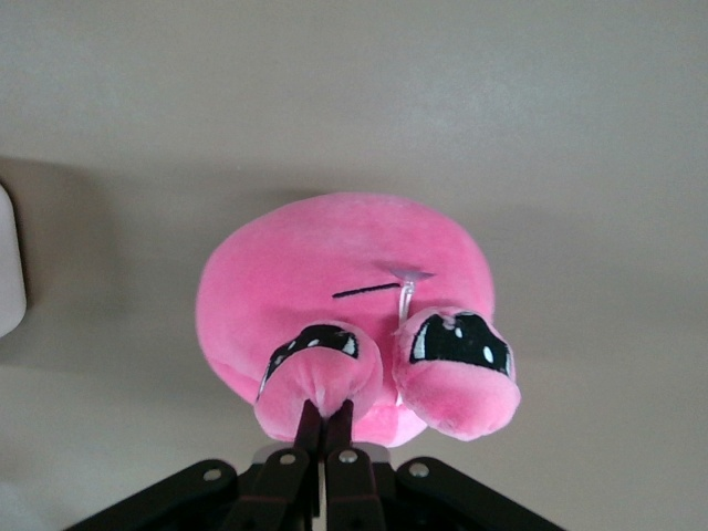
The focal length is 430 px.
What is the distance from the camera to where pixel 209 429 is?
21.41 inches

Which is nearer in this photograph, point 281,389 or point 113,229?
point 281,389

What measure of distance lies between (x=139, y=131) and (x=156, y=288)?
173 mm

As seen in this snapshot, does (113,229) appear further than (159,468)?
No

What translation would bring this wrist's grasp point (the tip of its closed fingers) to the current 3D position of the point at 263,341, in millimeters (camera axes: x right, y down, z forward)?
(-40, -19, 69)

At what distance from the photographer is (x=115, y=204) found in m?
0.464

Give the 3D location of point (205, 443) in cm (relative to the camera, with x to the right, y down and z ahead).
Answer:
(-19.6, 22.7, 55.0)

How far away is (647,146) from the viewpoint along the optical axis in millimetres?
408

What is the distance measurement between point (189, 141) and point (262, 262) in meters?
0.229

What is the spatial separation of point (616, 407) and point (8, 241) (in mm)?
706

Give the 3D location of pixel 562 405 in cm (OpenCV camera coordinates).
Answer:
(24.1, 16.2, 49.7)

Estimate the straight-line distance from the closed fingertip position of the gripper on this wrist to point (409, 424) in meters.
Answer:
0.047

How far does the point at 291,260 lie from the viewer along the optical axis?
268 millimetres

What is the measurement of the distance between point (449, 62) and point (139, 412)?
544mm

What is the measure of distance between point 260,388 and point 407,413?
2.62 inches

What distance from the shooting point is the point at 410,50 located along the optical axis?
1.310 feet

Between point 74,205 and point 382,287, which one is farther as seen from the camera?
point 74,205

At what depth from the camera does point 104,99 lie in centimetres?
43.2

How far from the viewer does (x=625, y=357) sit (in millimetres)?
474

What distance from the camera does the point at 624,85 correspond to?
39.4 centimetres

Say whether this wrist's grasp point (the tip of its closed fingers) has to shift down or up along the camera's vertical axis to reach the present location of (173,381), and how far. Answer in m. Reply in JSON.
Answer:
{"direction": "down", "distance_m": 0.081}

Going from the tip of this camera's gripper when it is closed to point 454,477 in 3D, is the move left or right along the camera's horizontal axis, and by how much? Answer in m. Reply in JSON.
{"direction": "right", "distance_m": 0.035}

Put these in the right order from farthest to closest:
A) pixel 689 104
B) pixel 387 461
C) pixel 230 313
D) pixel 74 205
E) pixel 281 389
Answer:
pixel 74 205 > pixel 689 104 > pixel 230 313 > pixel 281 389 > pixel 387 461

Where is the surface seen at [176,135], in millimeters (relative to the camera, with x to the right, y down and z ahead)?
(-185, -136, 438)

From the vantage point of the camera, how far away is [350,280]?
0.251 m

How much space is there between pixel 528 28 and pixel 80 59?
0.434m

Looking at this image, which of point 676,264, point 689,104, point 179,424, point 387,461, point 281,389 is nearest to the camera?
point 387,461
